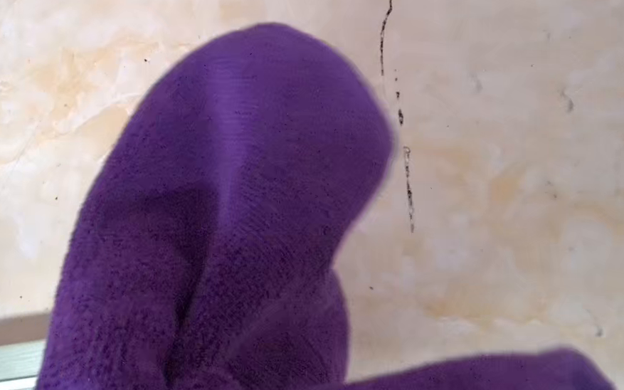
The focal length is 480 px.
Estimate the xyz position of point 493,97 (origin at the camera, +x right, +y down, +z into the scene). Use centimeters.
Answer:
(8.8, -4.5, 29.1)

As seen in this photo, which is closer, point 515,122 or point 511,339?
point 511,339

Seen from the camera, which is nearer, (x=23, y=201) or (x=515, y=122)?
(x=23, y=201)

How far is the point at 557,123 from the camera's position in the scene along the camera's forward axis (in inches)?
11.37

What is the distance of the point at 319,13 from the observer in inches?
11.77

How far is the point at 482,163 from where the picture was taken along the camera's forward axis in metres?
0.28

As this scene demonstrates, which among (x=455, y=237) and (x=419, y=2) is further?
(x=419, y=2)

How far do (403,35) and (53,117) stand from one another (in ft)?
0.68

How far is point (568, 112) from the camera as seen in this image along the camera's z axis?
0.29 metres

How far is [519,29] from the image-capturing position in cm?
30.3

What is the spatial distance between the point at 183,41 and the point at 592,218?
0.747ft

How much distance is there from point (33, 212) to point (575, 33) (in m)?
0.31

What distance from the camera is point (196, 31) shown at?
291 mm

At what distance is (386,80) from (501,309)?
0.12 metres

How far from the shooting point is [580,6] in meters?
0.31

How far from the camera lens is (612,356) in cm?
25.9

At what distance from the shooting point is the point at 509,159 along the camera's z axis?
0.28 m

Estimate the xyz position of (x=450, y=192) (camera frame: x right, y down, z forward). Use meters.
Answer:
(0.065, 0.000, 0.274)

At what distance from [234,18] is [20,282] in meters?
0.19

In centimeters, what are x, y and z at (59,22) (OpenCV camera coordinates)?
(-16.2, -10.6, 28.6)

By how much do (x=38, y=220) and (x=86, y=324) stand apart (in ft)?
0.66
